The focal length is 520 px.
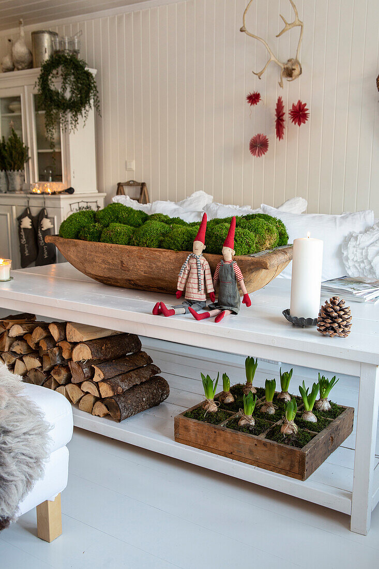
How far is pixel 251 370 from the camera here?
2.03m

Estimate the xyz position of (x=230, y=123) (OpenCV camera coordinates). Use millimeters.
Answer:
(305, -1201, 3910)

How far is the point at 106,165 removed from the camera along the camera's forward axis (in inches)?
184

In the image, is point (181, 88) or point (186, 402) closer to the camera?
point (186, 402)

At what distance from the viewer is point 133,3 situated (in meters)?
4.18

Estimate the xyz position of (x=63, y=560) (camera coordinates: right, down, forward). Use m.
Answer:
(-0.34, 0.75, 1.42)

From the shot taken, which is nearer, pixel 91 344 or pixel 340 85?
pixel 91 344

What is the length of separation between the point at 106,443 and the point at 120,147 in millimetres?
3096

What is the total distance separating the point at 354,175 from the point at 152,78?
1.89 meters

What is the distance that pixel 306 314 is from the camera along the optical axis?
5.22 ft

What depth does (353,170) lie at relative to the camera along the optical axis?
11.2 ft

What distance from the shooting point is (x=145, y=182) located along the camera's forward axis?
446 cm

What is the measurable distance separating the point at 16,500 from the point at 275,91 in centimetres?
323

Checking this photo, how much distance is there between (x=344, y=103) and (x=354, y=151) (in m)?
0.32

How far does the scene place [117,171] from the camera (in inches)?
182

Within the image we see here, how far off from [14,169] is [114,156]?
3.03 ft

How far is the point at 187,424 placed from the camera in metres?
1.82

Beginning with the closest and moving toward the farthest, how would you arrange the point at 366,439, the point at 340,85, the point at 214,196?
the point at 366,439 < the point at 340,85 < the point at 214,196

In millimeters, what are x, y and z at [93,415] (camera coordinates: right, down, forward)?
(-384, 524, 2100)

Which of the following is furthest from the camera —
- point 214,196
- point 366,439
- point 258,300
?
point 214,196

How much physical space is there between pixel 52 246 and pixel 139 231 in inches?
99.4

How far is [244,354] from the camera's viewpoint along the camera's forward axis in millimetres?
1602
